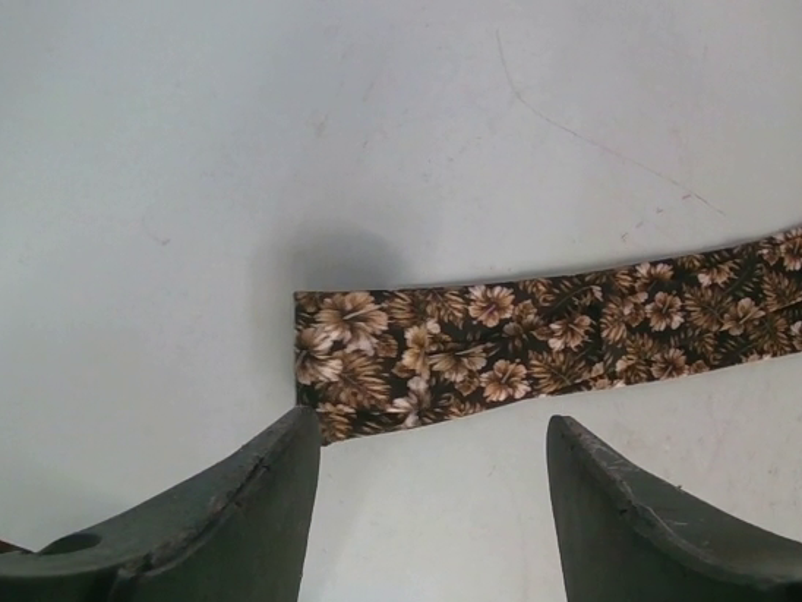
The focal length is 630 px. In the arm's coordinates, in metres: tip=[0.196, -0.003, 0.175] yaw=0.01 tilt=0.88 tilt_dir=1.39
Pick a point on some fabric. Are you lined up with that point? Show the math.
Fabric: at (417, 358)
Going straight down, the gripper lands at: (363, 387)
Offset right in the picture ~ 0.023 m
Offset up in the picture ~ 0.013 m
Picture right, in the arm's axes = (cos(yaw), sin(yaw)) = (cos(0.01), sin(0.01)) = (1.000, 0.010)
Picture up, in the arm's axes = (-sin(yaw), cos(yaw)) = (-0.010, 1.000)
Move = offset right * picture right + offset up * picture up = 0.023 * (1.000, 0.010) + 0.013 * (-0.010, 1.000) = (0.023, 0.013) m
Goal = tip + move = (0.196, -0.003) + (0.023, 0.013) = (0.219, 0.010) m
Length of the move = sqrt(0.023**2 + 0.013**2) = 0.026 m
Lined up (within 0.02 m)? 0.026 >= 0.02, so no
